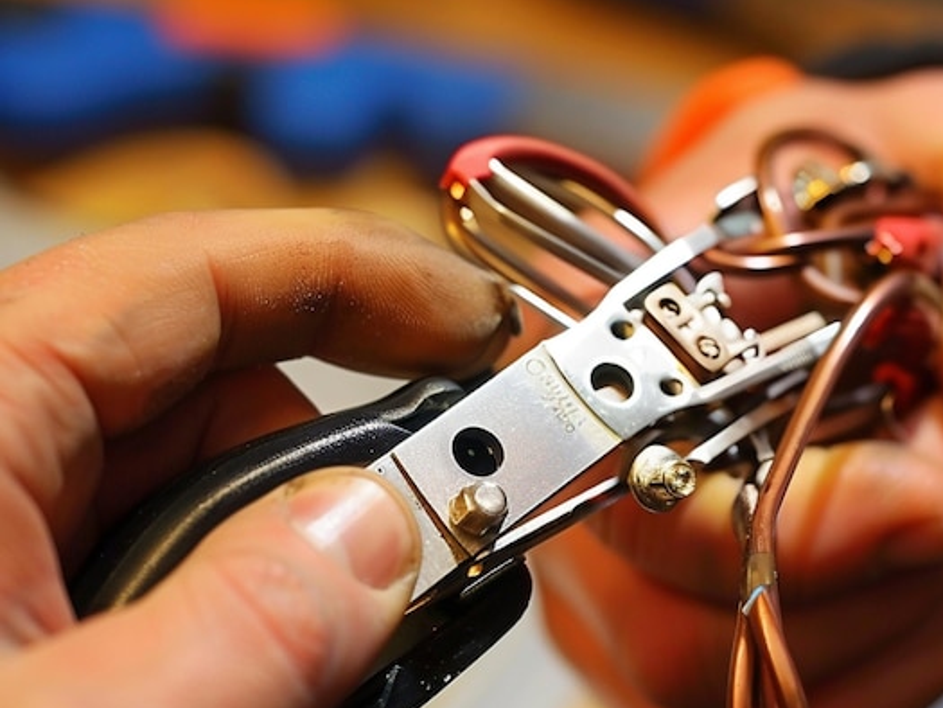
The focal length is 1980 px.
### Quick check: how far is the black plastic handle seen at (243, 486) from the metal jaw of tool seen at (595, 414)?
2.1 inches

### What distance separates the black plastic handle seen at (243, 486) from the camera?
11.2 inches

